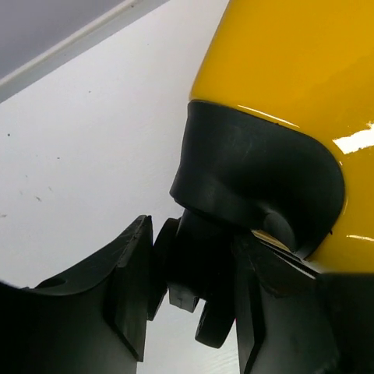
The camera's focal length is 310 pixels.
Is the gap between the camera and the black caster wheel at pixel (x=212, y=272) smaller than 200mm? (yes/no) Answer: yes
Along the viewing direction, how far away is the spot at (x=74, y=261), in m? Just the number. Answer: 0.368
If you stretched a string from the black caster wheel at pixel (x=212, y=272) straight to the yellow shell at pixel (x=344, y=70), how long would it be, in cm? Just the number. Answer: 9.5
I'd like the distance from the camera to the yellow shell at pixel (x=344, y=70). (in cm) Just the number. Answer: 10.5
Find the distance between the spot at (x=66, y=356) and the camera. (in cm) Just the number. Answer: 6.4
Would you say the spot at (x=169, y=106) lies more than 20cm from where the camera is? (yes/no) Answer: yes
